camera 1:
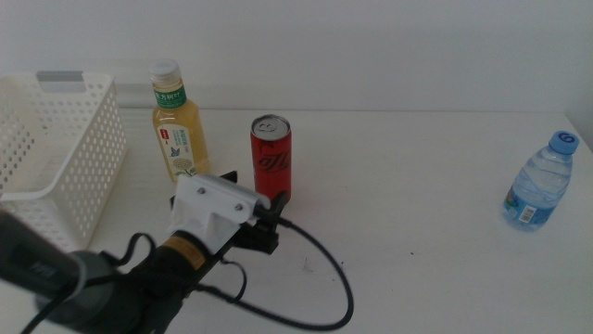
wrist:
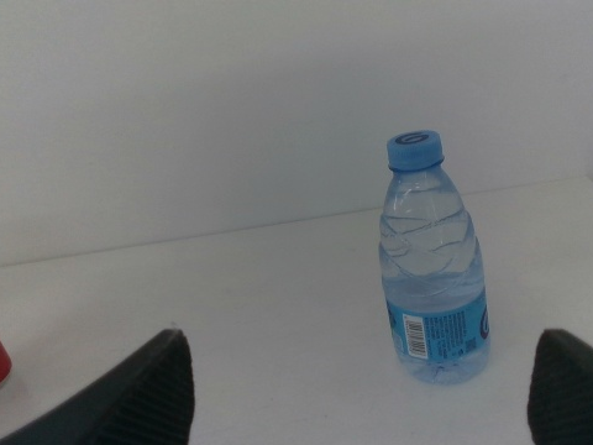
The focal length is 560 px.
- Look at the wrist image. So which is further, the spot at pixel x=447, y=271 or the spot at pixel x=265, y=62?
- The spot at pixel x=265, y=62.
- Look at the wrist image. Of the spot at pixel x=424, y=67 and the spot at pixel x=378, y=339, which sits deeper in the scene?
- I think the spot at pixel x=424, y=67.
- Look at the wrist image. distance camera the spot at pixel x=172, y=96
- 61.7 cm.
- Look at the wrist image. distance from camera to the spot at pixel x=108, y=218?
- I'd say 69.9 cm.
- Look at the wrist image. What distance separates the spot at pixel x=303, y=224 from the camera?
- The spot at pixel x=303, y=224 sits about 63.8 cm away.
